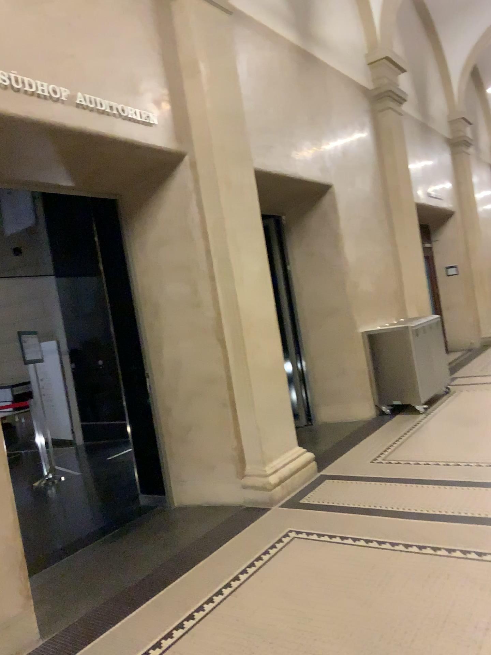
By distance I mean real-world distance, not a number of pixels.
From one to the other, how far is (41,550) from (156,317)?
1.83 m

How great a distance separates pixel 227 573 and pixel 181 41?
3756 mm

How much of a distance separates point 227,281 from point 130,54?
173 centimetres

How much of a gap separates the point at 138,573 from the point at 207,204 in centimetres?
260

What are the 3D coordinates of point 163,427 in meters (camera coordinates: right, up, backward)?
(-0.65, -0.86, -4.39)

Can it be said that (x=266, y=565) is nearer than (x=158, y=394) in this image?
Yes

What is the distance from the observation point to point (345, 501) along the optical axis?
3883 millimetres

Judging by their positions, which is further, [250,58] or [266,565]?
[250,58]

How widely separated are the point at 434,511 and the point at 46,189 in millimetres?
3336

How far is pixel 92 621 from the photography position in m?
2.81

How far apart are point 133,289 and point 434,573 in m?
2.90

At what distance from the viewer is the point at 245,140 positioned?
15.0 ft

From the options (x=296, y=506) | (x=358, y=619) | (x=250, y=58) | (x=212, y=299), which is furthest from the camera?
(x=250, y=58)

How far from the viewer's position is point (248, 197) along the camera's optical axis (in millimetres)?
4391

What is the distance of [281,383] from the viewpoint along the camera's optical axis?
452 centimetres

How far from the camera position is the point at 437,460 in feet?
14.5

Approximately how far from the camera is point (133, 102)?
3740 mm

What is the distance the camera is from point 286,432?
4.53 m

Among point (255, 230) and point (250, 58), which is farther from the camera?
point (250, 58)

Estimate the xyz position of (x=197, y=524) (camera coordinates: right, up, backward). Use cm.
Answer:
(-34, -146, -390)

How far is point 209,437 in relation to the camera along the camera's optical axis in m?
4.28

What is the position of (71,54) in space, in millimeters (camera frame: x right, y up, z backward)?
(-1059, 1634, -3344)

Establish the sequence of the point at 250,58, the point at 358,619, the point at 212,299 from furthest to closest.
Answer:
the point at 250,58 > the point at 212,299 > the point at 358,619
